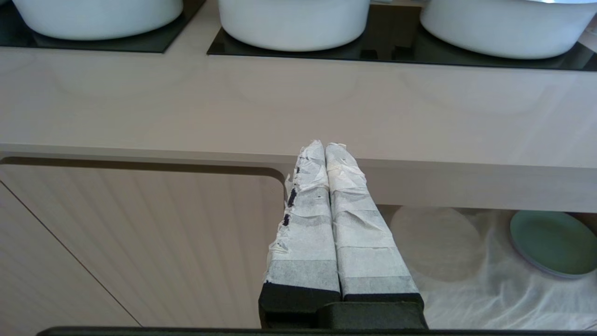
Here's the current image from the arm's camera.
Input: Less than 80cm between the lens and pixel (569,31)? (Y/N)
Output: Y
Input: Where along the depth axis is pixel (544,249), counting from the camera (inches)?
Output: Approximately 29.6in.
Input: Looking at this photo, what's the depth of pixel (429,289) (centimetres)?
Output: 71.0cm or so.
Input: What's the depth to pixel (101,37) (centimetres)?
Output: Roughly 57.5cm.
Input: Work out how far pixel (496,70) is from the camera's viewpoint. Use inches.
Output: Depth: 22.1in.
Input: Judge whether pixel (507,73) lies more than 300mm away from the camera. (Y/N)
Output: Y
